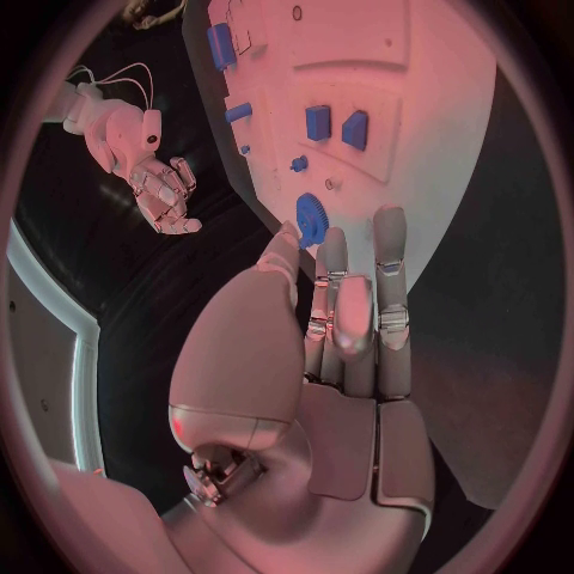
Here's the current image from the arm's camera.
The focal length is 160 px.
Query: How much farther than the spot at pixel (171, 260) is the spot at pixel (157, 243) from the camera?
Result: 14 centimetres
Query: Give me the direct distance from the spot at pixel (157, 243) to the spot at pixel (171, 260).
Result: 36 centimetres
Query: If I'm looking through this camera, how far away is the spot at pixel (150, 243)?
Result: 106 centimetres
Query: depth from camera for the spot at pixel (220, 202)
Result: 106 centimetres
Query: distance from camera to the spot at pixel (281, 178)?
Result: 25 centimetres
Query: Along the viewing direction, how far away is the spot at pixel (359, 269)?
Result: 19 centimetres
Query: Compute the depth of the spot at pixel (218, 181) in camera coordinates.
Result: 113 centimetres
